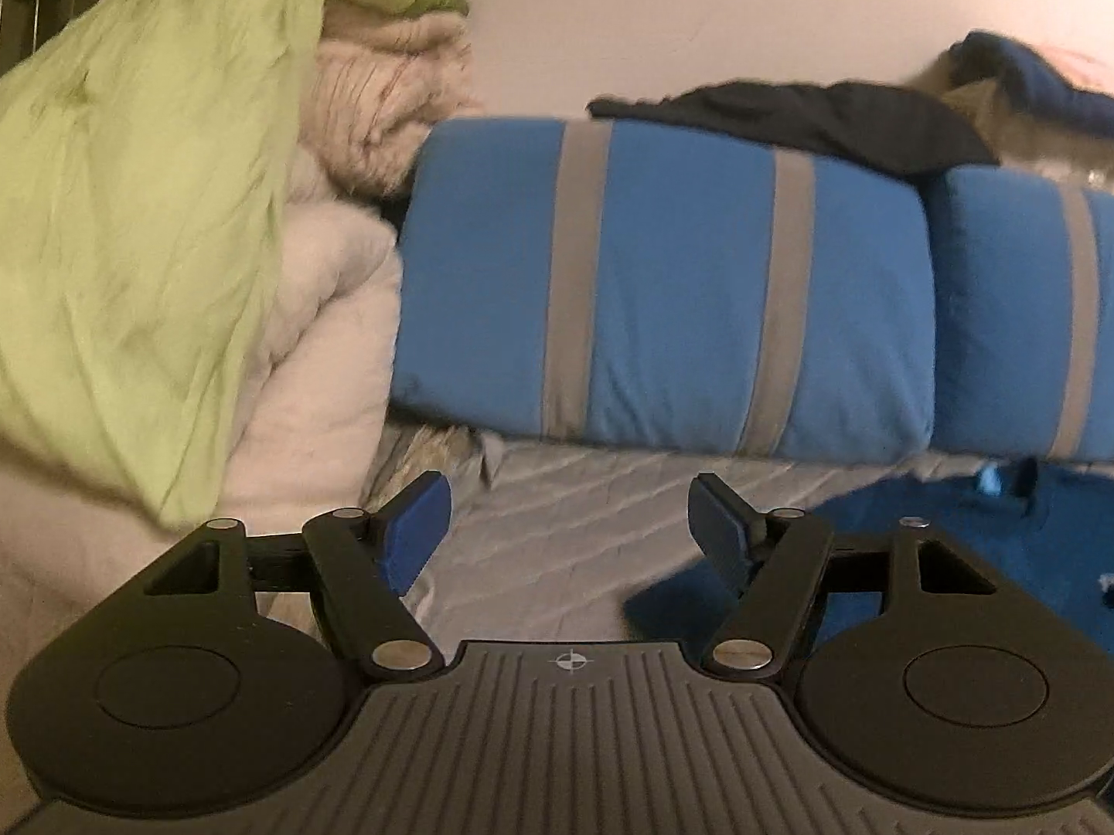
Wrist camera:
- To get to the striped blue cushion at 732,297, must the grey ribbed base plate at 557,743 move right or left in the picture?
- right
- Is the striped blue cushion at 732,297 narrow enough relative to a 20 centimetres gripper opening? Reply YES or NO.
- NO
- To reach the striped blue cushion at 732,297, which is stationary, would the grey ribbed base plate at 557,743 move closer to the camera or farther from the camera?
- farther
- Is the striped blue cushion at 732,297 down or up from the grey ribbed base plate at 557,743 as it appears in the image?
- up
